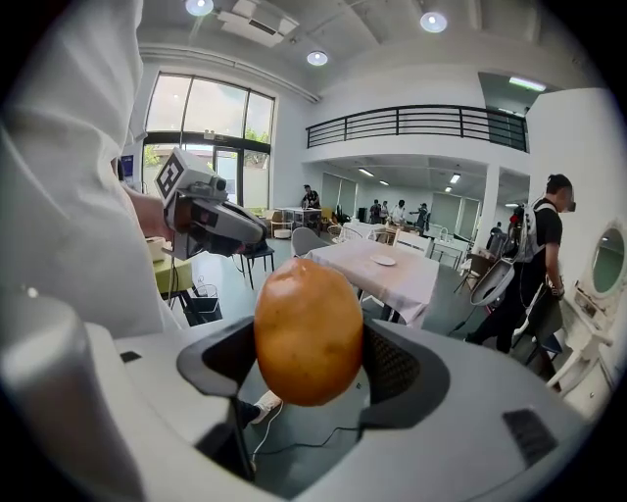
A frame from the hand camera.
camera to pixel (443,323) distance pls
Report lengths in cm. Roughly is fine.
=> 138 centimeters
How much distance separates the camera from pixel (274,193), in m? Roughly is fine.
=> 4.40 meters
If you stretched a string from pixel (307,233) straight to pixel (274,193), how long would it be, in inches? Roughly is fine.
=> 138 inches
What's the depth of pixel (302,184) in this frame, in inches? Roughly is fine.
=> 198 inches
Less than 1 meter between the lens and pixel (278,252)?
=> no
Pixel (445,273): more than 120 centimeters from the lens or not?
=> yes
